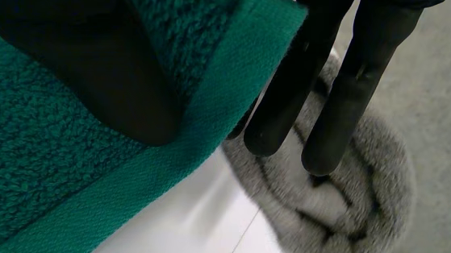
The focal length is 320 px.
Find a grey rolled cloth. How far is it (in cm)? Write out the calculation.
Pixel: (347, 207)
Opposite edges: (270, 224), (391, 131)
Size in pixels = √((391 - 270)² + (224 - 131)²) = 153 px
Real size ≈ 10.4 cm
Depth = focal length × real size / size in pixels = 320 × 10.4 / 153 = 21.8 cm
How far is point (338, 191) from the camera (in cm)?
24.1
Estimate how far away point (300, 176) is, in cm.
23.0
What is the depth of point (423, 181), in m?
0.62
